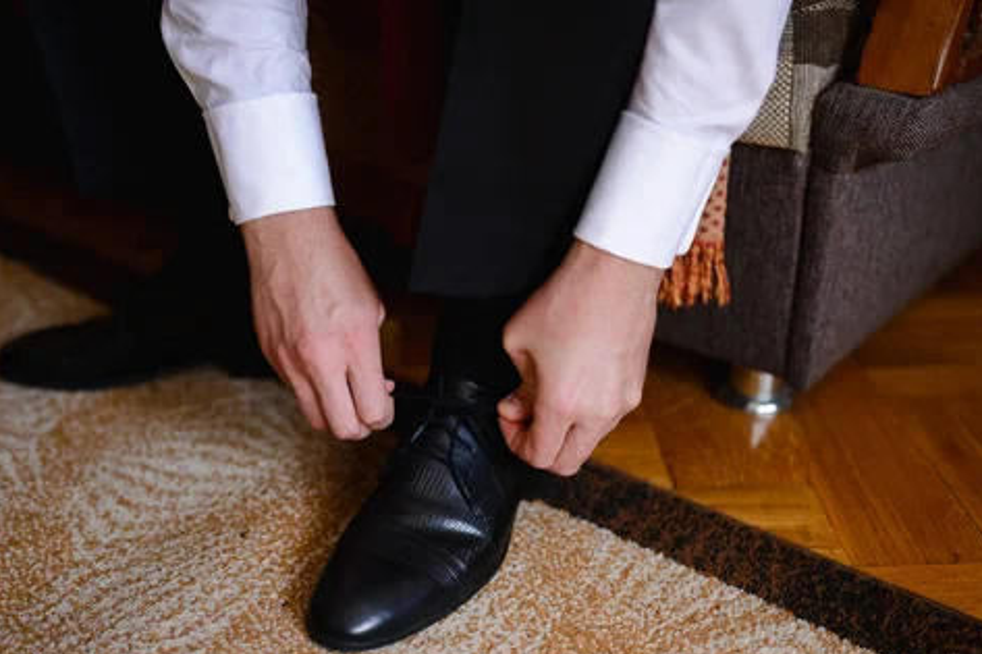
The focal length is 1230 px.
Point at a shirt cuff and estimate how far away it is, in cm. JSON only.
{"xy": [648, 194], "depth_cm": 67.4}
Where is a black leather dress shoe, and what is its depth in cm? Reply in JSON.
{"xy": [422, 526], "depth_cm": 78.7}
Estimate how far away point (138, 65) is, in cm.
89.2
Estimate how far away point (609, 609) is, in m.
0.79
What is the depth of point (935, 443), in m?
0.98
